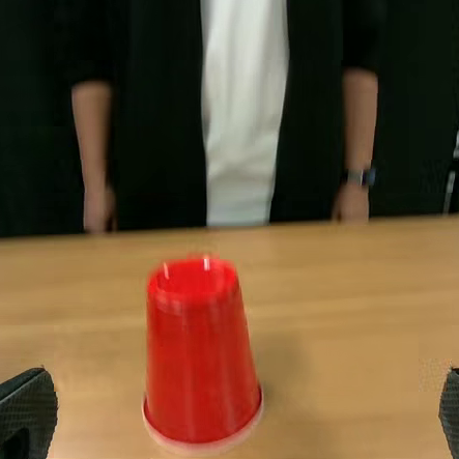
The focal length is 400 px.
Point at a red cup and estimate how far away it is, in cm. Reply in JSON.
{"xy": [203, 402], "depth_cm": 27.3}
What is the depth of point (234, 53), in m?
0.571
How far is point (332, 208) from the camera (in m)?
0.705
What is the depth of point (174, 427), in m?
0.282
